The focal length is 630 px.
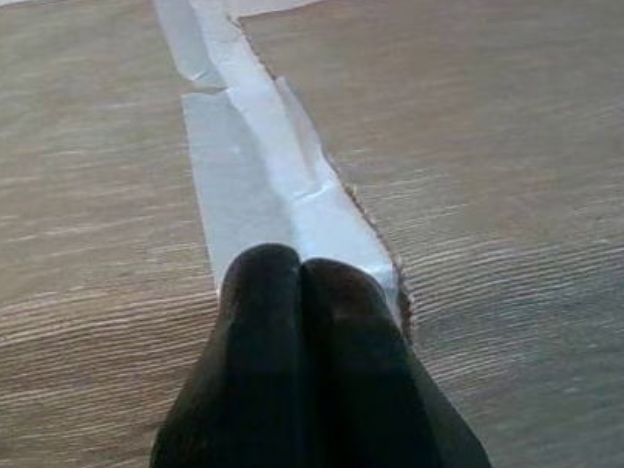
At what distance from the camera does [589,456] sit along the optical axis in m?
0.23

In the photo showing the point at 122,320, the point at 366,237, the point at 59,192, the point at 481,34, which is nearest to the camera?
the point at 122,320

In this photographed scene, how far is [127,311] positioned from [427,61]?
18.2cm

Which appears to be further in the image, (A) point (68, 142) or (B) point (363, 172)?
(A) point (68, 142)

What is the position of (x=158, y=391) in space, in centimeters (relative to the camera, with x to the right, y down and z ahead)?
(-4.0, 4.1, 16.1)

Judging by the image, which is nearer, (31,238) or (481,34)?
(31,238)

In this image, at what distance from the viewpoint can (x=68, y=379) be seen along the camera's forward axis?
15.2cm

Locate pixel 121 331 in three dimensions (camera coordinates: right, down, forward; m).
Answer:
(-0.047, 0.024, 0.151)

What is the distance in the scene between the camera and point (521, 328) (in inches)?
6.90

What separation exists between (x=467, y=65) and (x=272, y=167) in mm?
112

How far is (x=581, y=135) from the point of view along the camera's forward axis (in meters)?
0.22

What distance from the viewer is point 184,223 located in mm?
180

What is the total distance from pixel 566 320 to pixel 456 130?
0.08 meters

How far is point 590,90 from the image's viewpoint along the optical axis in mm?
244

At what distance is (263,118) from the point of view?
0.779 ft

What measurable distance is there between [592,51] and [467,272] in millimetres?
159

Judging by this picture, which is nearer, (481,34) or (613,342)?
(613,342)

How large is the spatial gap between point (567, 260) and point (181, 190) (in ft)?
0.37

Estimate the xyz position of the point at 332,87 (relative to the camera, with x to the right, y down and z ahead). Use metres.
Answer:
(0.008, -0.060, 0.257)

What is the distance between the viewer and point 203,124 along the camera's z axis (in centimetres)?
23.4

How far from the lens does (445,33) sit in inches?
11.99

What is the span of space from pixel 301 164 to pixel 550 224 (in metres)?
0.08

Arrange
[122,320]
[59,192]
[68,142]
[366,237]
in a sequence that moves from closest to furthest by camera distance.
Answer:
[122,320]
[366,237]
[59,192]
[68,142]
